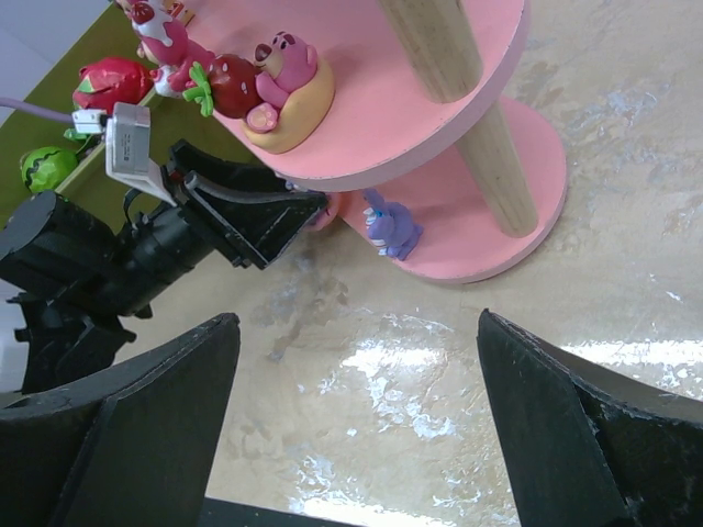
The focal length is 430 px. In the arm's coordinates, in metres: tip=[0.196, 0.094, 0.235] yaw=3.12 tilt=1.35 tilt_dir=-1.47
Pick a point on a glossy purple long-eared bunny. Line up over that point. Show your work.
Glossy purple long-eared bunny: at (391, 230)
Where the gripper would land: (504, 403)
Gap right in the image ~ -0.043 m
Gap up in the image ~ 0.115 m
Image right, in the arm's axes = (cos(yaw), sin(yaw)) = (cos(3.12), sin(3.12)) = (-1.000, 0.022)
Image up, in the arm's axes = (-sin(yaw), cos(yaw)) = (-0.022, -1.000)
Move = gap right * image right + gap up * image up = -0.043 * (-1.000, 0.022) + 0.115 * (-0.022, -1.000) = (0.040, -0.116) m
New position = tip + move = (0.196, 0.094) + (0.040, -0.116) = (0.236, -0.022) m
Distance to move = sqrt(0.040**2 + (-0.116)**2) = 0.123 m
Already lined up (within 0.02 m)? 0.123 >= 0.02, so no
